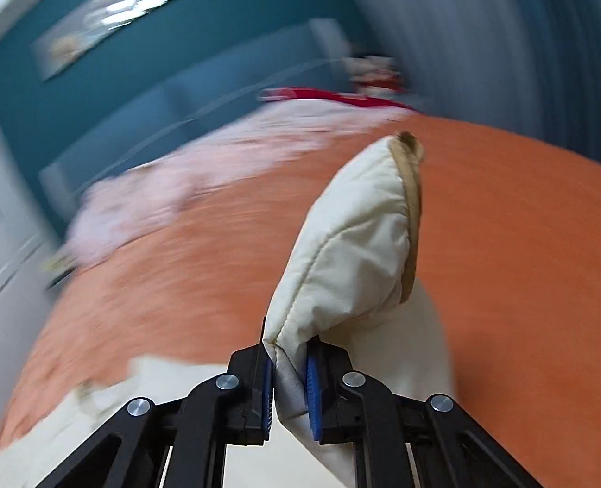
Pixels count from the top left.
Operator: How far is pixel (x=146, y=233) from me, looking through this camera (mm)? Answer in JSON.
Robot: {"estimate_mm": 1044}
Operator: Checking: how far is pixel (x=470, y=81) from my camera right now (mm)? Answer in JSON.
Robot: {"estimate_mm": 1066}
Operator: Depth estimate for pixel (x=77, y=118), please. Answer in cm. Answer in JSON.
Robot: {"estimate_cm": 123.5}
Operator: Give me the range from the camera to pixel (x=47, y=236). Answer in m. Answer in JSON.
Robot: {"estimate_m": 1.504}
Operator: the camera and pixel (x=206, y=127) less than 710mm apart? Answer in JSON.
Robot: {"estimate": false}
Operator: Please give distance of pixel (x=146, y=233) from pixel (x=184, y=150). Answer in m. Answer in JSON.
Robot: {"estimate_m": 0.416}
